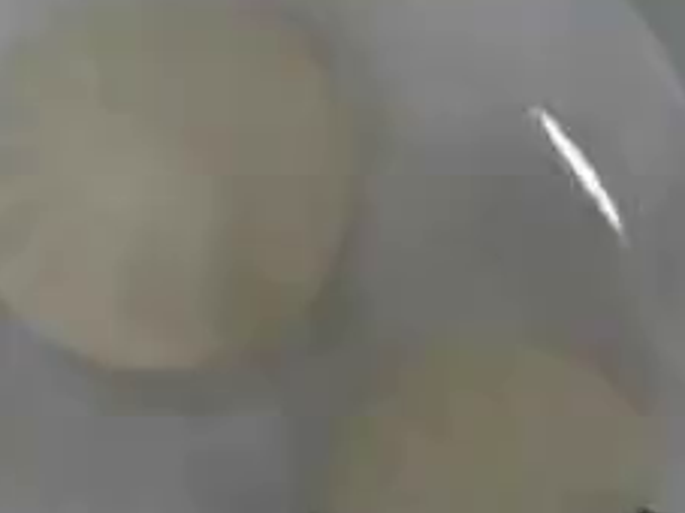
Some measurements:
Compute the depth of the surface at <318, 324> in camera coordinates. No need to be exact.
0.23 m
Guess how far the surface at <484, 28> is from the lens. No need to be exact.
0.23 m
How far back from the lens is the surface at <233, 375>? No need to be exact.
0.22 m
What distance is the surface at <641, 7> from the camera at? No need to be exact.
0.25 m
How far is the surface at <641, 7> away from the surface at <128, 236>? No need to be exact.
0.14 m
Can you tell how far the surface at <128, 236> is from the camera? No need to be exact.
0.22 m
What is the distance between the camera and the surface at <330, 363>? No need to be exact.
0.23 m
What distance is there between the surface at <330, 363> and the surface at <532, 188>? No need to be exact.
0.06 m
